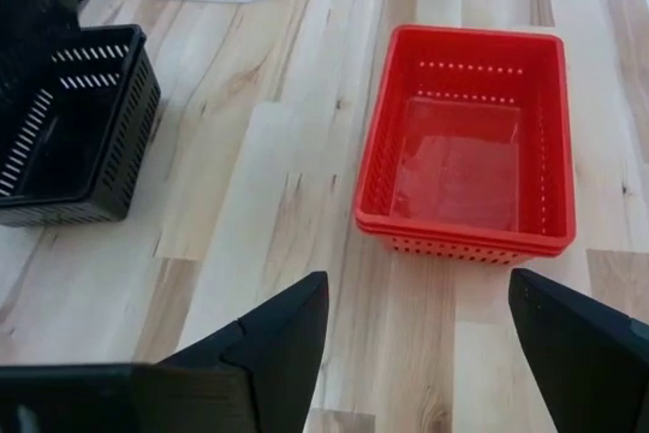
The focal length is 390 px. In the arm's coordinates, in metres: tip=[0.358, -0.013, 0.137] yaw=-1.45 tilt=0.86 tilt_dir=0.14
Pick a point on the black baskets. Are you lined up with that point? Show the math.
Black baskets: pixel (66, 120)
Spot straight below the gripper: (407, 370)
Error right in the image ≈ -0.282 m
Error up in the image ≈ 0.199 m
Image right, in the arm's axes = (cos(yaw), sin(yaw)) = (cos(-1.45), sin(-1.45)) = (0.121, -0.993)
Image up, in the arm's axes = (-sin(yaw), cos(yaw)) = (0.993, 0.121)
Move = error right × image right + error up × image up = -0.282 × (0.121, -0.993) + 0.199 × (0.993, 0.121) = (0.163, 0.304) m
New position = tip + move = (0.358, -0.013) + (0.163, 0.304) = (0.521, 0.291) m
Length of the move = √(0.163² + 0.304²) = 0.345 m
Lined up (within 0.02 m)? 0.345 ≥ 0.02, so no
